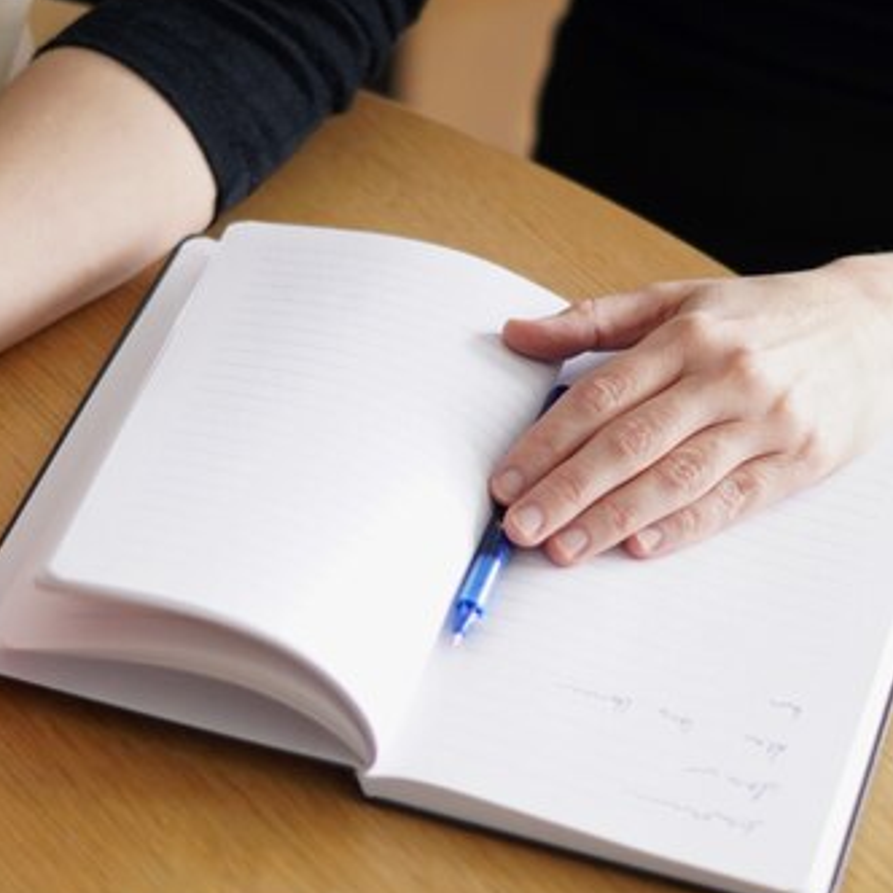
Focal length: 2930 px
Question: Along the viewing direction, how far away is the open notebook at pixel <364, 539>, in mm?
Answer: 920 mm

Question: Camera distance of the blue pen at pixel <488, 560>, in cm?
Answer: 94.7 cm

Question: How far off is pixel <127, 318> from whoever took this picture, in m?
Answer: 1.067 m

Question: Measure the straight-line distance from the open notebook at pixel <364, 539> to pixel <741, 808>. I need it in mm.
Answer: 143 mm

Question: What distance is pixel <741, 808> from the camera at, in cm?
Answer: 89.2 cm

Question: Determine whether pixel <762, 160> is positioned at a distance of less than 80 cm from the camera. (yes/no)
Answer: no

